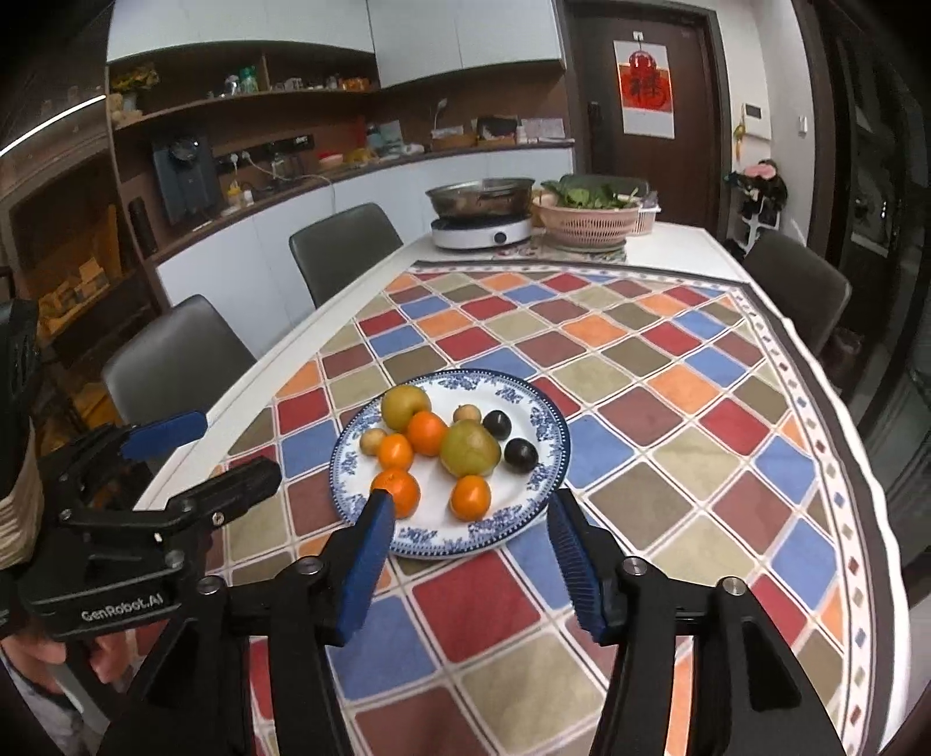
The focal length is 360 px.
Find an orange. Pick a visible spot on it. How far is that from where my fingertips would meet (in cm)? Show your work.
Where the fingertips would meet: pixel (474, 499), depth ~ 12.9 cm
Orange: pixel (395, 481), depth ~ 26.3 cm
Forward = object depth - fingertip depth = 26.3 - 12.9 = 13.4 cm
Right of the fingertips ~ -5.8 cm
Down from the fingertips ~ 2.5 cm
Distance = sqrt(forward**2 + right**2 + down**2) = sqrt(13.4**2 + (-5.8)**2 + 2.5**2) = 14.8 cm
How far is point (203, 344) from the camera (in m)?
0.697
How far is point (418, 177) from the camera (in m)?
1.753
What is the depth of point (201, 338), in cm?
69.4
